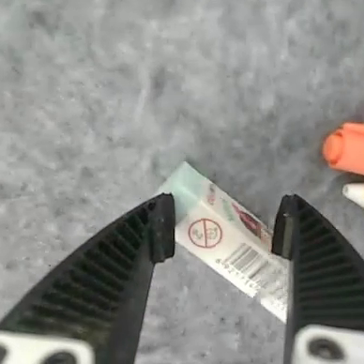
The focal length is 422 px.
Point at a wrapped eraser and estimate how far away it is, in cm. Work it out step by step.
Pixel: (229, 246)
Edge pixels: (211, 268), (252, 215)
Size in the image = √((252 − 211)² + (268 − 215)²) = 67 px
Actual size ≈ 2.1 cm
Depth = focal length × actual size / size in the image = 422 × 2.1 / 67 = 13.2 cm
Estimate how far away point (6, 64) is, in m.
0.120
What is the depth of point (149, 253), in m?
0.114
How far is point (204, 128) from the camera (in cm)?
12.9
